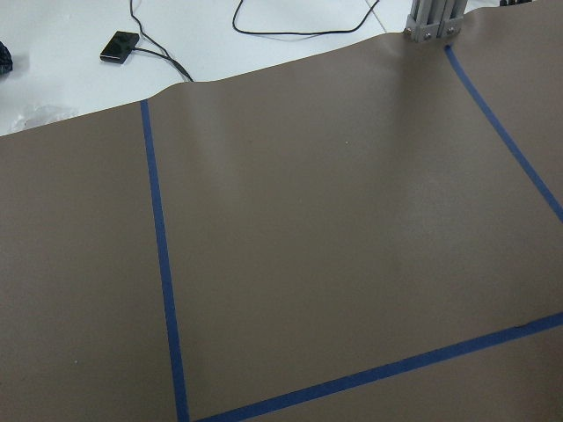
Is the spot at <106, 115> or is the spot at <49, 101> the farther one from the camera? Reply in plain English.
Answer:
In terms of distance to the camera, between the spot at <106, 115> and the spot at <49, 101> the larger belongs to the spot at <49, 101>.
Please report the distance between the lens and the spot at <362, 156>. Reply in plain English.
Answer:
The scene depth at the spot at <362, 156> is 46.4 centimeters.
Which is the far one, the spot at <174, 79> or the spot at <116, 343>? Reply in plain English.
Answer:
In terms of distance to the camera, between the spot at <174, 79> and the spot at <116, 343> the larger belongs to the spot at <174, 79>.
